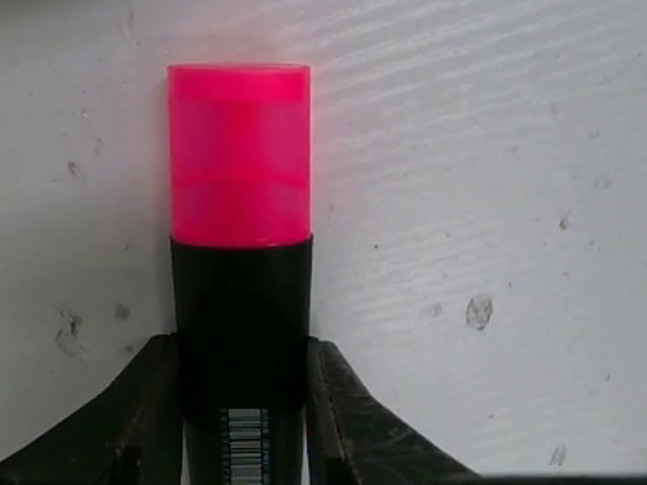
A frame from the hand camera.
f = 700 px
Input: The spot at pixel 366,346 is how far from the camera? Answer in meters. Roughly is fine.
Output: The camera is 0.15 meters from the spot at pixel 366,346.
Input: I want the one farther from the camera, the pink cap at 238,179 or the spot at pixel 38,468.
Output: That would be the pink cap at 238,179.
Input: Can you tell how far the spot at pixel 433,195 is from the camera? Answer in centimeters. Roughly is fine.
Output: It's about 15 centimeters away.
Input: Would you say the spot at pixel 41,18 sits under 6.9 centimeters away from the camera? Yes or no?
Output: no
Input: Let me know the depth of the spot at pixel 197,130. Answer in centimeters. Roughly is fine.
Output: Approximately 12 centimeters.
